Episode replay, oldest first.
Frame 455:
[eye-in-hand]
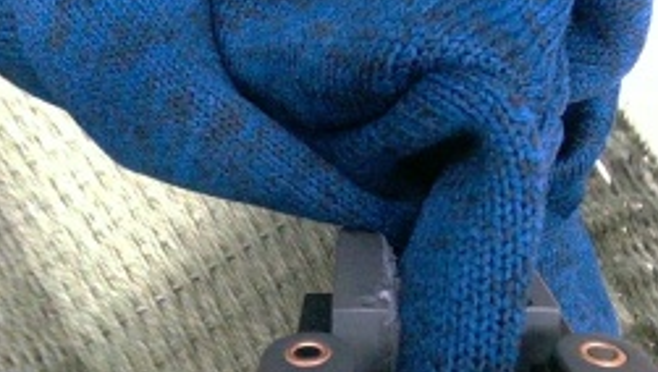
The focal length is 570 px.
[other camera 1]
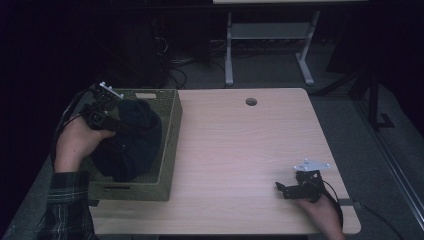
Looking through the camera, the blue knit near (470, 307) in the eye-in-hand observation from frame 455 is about 8cm away.
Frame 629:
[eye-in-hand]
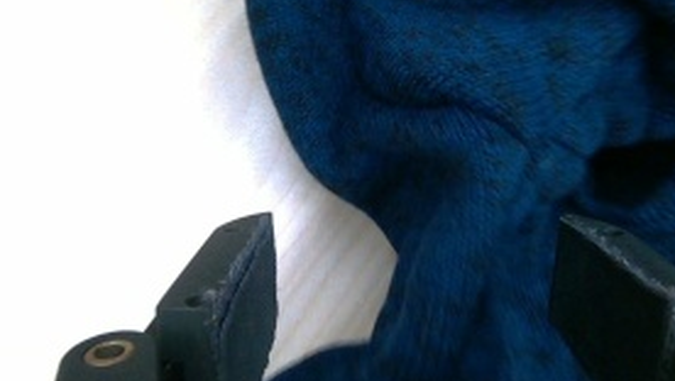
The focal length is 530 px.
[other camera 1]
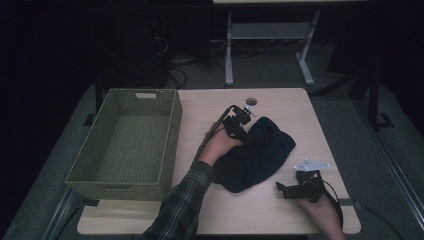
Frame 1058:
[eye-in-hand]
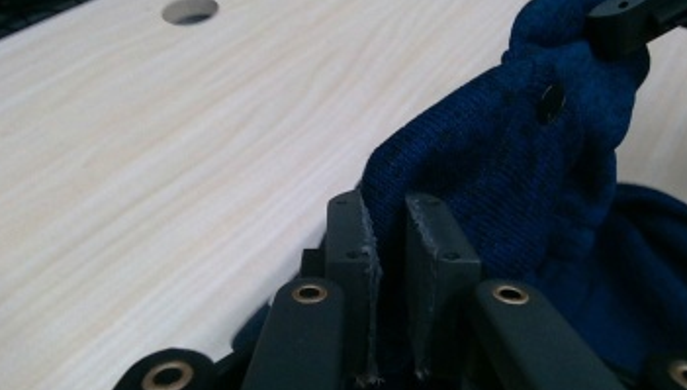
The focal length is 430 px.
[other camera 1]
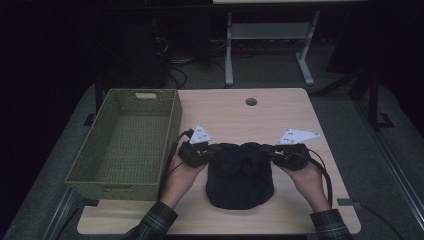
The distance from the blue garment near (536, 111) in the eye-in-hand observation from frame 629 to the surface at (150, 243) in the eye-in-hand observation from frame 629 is 12cm.
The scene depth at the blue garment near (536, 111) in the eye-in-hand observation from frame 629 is 14cm.
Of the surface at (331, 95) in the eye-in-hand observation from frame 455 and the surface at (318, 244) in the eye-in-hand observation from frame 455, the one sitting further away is the surface at (318, 244) in the eye-in-hand observation from frame 455.
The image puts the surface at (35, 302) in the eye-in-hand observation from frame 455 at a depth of 29cm.
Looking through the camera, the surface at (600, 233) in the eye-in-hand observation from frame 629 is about 9cm away.
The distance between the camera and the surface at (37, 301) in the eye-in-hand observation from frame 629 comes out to 15cm.
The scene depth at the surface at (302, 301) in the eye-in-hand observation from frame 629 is 16cm.
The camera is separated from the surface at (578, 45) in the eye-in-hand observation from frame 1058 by 15cm.
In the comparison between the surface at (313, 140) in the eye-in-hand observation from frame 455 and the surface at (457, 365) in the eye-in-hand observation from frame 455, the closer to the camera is the surface at (457, 365) in the eye-in-hand observation from frame 455.
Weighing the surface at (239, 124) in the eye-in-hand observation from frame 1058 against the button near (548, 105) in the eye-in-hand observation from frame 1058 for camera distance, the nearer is the button near (548, 105) in the eye-in-hand observation from frame 1058.
